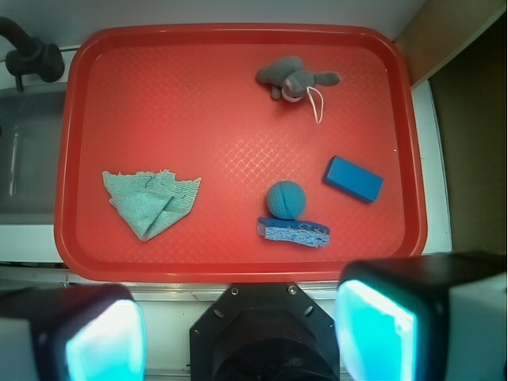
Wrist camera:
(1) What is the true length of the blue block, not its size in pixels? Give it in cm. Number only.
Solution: 6.5
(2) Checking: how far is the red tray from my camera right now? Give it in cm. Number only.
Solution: 30.6
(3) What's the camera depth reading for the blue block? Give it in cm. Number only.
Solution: 28.9
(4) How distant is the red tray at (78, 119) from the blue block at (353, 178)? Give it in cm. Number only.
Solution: 33.0
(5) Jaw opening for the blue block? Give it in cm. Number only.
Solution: 3.3
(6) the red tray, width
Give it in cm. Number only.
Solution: 41.8
